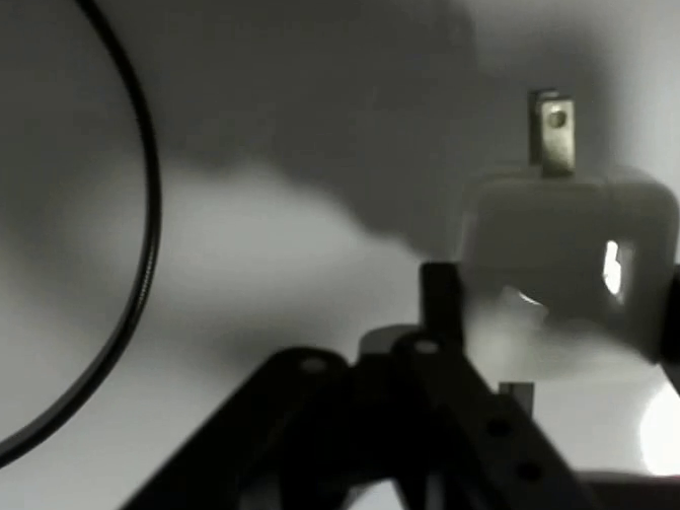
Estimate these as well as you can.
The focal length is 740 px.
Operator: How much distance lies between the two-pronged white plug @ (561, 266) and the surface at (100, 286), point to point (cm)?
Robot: 13.6 centimeters
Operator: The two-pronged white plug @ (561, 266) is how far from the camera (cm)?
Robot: 14.8 centimeters
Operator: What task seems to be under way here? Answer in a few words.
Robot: Gripping a power adapter
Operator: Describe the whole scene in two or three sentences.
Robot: A dark robotic gripper reaches in from the bottom of the view and has a white, glossy power adapter with metal prongs between its jaws. A thin black cord curves along the left side over a pale surface. Soft dark shadows fall across the surface, and a bright spot of light shines near the lower right.
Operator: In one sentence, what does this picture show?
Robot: A black gripper holds a white plug adapter above a pale surface, with a curved black cord off to the left.
